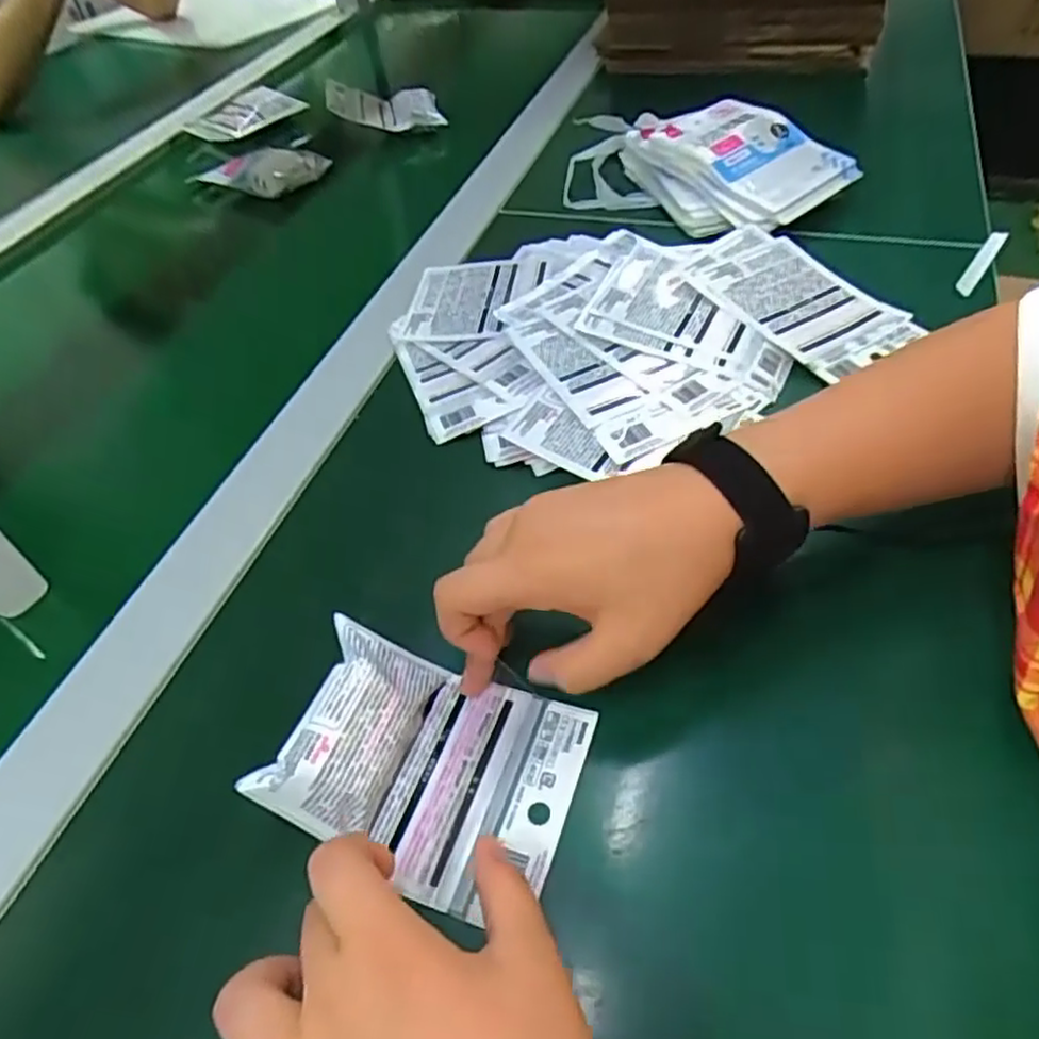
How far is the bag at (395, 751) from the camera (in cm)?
31.1
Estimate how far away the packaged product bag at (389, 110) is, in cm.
82.4
